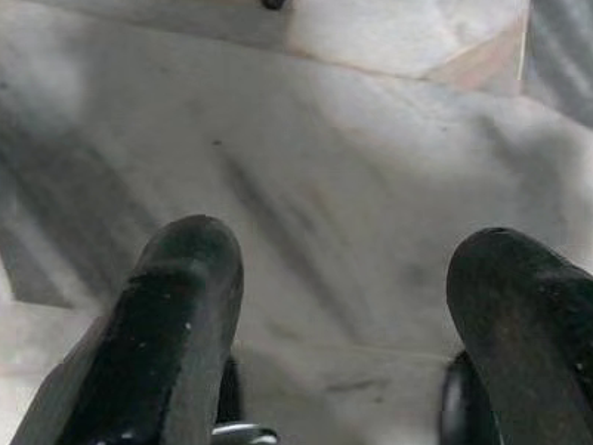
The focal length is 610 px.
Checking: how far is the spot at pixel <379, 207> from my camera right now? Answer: 683 millimetres, roughly.
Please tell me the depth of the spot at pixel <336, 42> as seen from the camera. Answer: Its depth is about 689 millimetres.
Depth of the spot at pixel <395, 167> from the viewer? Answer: 690 millimetres from the camera.
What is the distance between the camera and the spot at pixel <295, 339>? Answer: Roughly 654 millimetres from the viewpoint.
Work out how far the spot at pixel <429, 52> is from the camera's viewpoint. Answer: Looks like 709 millimetres.
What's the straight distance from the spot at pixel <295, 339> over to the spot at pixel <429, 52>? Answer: Somewhere around 371 millimetres.
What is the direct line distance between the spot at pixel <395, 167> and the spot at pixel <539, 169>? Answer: 183 millimetres
